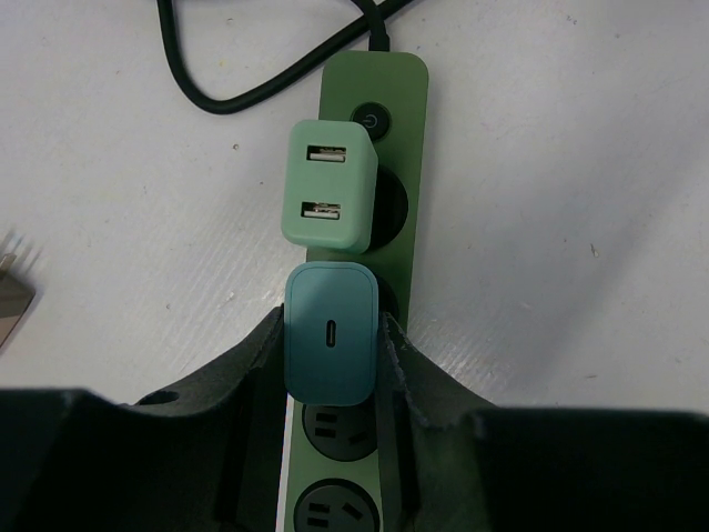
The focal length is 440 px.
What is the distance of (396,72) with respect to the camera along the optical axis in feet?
0.597

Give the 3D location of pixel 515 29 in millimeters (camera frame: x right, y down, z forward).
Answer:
(76, -112, 205)

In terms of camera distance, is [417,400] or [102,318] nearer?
[417,400]

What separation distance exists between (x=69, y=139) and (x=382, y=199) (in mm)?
173

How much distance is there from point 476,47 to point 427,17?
1.10 inches

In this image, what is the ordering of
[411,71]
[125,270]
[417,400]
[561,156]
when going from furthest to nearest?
[125,270] → [561,156] → [411,71] → [417,400]

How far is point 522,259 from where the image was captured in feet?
0.669

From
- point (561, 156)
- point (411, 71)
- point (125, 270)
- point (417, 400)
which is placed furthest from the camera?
point (125, 270)

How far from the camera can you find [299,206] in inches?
5.42

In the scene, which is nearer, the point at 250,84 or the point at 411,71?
the point at 411,71

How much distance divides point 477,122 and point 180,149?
148mm

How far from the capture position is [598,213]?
0.201 metres

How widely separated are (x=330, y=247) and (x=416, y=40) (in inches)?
5.15

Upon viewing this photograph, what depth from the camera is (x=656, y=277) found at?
0.198m

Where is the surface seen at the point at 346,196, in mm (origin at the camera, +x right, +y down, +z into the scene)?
(-2, -22, 136)

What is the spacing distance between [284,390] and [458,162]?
0.137 meters

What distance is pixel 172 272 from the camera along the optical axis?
0.724 ft

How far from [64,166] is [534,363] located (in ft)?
0.847

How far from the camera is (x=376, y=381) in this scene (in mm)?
131

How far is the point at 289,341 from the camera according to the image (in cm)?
12.6

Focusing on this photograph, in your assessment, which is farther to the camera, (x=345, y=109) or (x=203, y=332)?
(x=203, y=332)

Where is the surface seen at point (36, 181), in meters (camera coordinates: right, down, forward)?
(-0.170, -0.045, 0.229)

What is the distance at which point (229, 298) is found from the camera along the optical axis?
0.714ft
